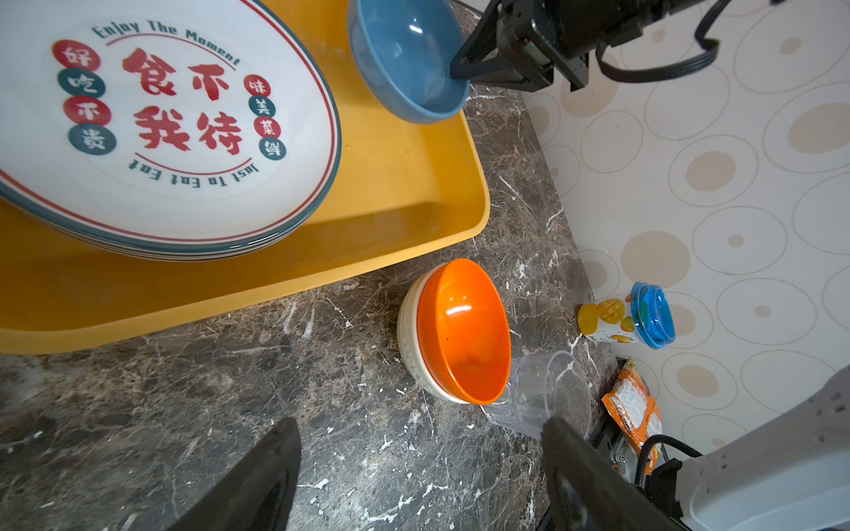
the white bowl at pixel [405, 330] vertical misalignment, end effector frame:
down 0.06 m
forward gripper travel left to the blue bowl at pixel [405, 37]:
0.27 m
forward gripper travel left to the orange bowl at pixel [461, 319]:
0.18 m
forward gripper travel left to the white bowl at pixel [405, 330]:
0.13 m
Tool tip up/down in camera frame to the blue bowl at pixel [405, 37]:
up
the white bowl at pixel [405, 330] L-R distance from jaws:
left 0.01 m
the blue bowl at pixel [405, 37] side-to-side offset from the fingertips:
left 0.01 m
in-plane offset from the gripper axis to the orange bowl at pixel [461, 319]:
right 0.04 m and down 0.09 m
